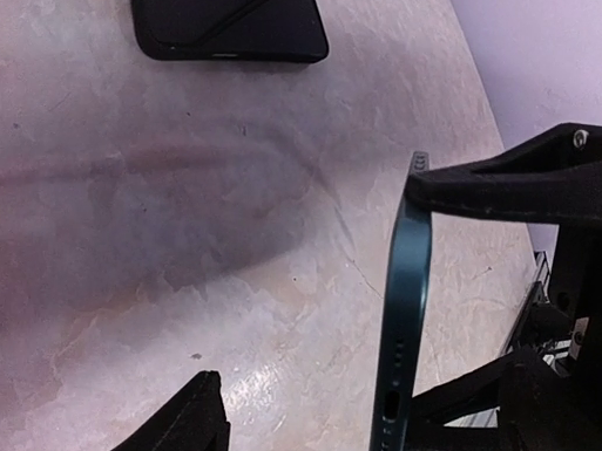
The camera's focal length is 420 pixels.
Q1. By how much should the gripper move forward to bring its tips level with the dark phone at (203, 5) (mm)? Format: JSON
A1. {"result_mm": 169}

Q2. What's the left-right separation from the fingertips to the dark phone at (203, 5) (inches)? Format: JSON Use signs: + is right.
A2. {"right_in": -3}

